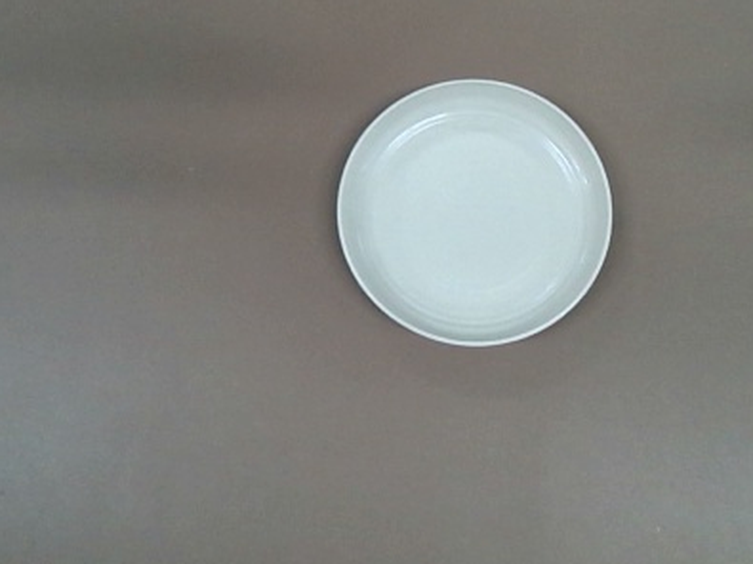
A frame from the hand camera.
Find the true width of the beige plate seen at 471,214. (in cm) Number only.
20.0
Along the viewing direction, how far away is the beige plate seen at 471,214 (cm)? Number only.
55.5
